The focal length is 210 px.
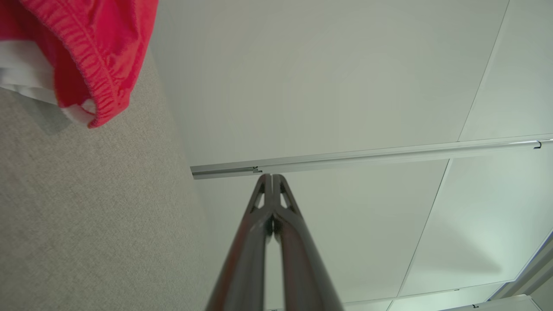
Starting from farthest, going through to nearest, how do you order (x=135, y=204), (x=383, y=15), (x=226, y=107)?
(x=226, y=107) → (x=383, y=15) → (x=135, y=204)

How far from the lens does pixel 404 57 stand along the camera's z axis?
0.49 meters

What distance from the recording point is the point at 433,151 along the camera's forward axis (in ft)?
2.05

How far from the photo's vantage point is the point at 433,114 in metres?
0.56

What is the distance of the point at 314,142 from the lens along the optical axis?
1.949 feet

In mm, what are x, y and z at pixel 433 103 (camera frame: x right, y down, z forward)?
(410, -126, 548)

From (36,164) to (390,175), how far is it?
29.33 inches

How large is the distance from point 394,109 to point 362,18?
237mm

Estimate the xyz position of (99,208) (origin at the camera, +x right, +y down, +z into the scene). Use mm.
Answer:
(-148, 48, 175)

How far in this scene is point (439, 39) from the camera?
46.7 cm

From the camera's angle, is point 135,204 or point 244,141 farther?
point 244,141

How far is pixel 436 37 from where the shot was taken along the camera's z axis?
0.47 m

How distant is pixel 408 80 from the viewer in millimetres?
517

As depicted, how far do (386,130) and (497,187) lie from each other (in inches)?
19.54

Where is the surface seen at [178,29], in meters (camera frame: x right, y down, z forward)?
(-0.215, -0.269, 0.461)

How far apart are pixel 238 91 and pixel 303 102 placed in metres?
0.16

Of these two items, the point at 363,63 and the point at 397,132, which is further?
the point at 397,132

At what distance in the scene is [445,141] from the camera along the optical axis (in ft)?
1.99

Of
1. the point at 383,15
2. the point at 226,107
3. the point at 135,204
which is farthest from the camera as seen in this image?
the point at 226,107

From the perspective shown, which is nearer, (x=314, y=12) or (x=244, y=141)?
(x=314, y=12)

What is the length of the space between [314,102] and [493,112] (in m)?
0.51

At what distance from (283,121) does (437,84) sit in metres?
0.40

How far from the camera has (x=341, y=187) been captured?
2.218ft
